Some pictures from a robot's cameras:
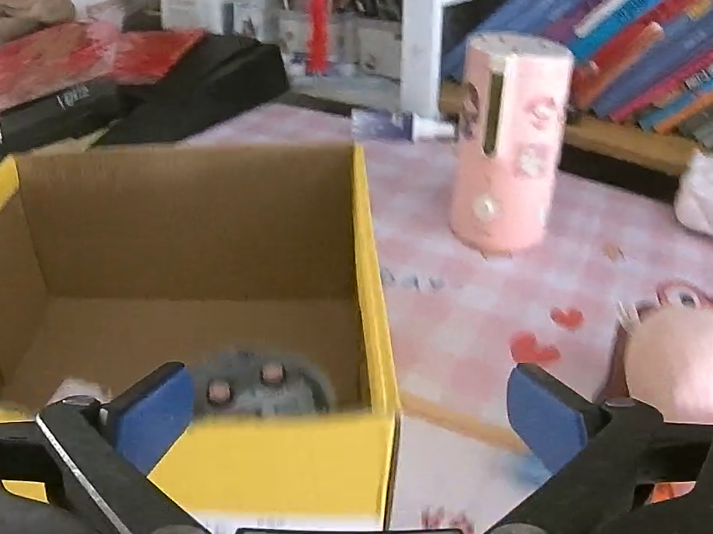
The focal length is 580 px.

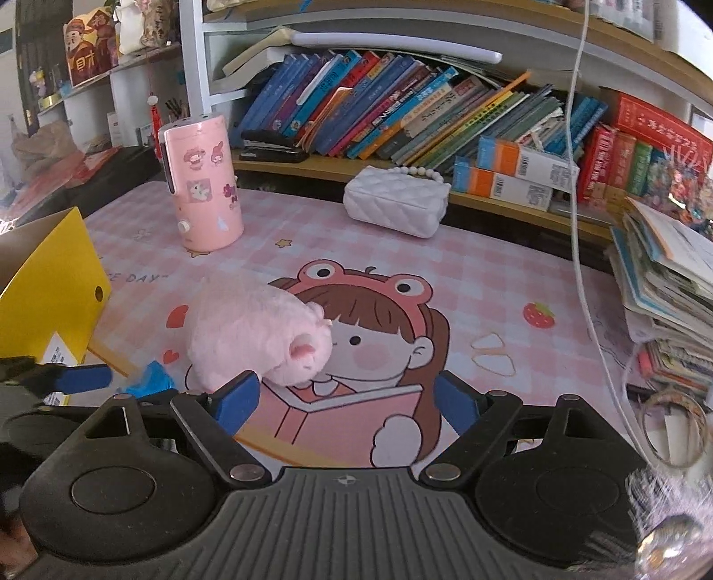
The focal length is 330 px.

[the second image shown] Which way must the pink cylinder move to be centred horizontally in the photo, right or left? right
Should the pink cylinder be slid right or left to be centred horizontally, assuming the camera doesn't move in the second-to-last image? left
